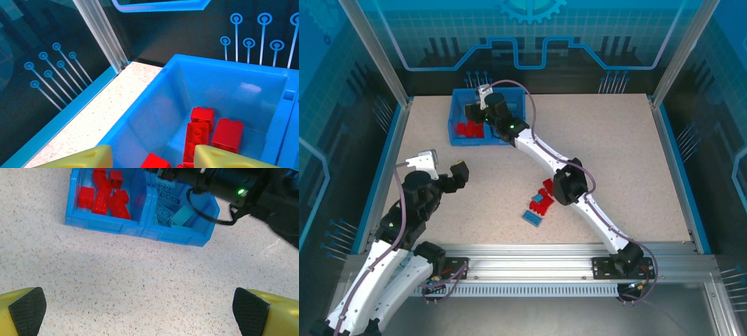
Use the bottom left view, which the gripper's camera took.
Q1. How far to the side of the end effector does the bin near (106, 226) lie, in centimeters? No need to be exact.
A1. 7 centimeters left, approximately.

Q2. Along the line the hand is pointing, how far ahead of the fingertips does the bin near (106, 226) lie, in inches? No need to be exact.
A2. About 11 inches along the axis.

